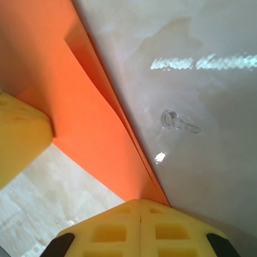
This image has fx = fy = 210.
Q: Tell me the distance from the viewpoint to the paper at x=50, y=70. [millimeters]
A: 101 mm
Q: Guess how far the spot at x=184, y=219 is from the lens. [millimeters]
A: 71 mm
Q: What's the camera's distance to the spot at x=41, y=10 in millimeters?
A: 91 mm
Q: Could you check which is nearer to the camera, the spot at x=255, y=181 or the spot at x=16, y=36?
A: the spot at x=255, y=181
Q: What's the distance to the spot at x=92, y=39 from the camera position in millimeters?
A: 83 mm
Q: What is the distance between the camera and the spot at x=160, y=195 in millimeters?
A: 83 mm
